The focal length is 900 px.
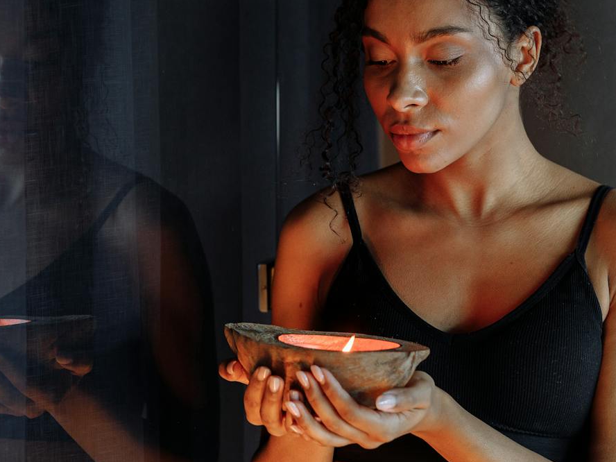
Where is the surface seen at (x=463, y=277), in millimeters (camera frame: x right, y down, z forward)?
(201, 61, 1181)

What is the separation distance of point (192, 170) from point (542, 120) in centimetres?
85

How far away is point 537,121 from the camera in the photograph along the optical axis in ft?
5.98

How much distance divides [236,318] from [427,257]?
39 centimetres

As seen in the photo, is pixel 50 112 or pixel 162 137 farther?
pixel 162 137

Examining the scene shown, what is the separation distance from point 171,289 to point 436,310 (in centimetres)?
34

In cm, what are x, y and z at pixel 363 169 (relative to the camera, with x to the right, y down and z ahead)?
(12, -13, 190)

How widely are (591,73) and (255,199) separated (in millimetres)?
725

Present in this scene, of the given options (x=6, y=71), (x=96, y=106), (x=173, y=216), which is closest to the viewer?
(x=6, y=71)

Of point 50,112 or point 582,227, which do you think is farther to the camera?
point 582,227

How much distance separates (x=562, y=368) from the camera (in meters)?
1.08

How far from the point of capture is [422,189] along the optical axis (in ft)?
4.24

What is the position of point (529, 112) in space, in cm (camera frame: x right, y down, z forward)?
(44, -24, 183)

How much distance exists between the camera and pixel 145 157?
106cm

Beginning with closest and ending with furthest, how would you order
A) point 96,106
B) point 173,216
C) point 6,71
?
point 6,71 → point 96,106 → point 173,216

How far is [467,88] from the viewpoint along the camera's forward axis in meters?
1.10

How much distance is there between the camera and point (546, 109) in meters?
1.36

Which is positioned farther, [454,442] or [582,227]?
[582,227]

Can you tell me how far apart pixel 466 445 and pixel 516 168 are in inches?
16.9

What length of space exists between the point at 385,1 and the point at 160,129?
12.8 inches

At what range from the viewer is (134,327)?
1041 mm

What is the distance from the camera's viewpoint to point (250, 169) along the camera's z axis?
158cm

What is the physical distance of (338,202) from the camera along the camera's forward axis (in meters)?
1.26
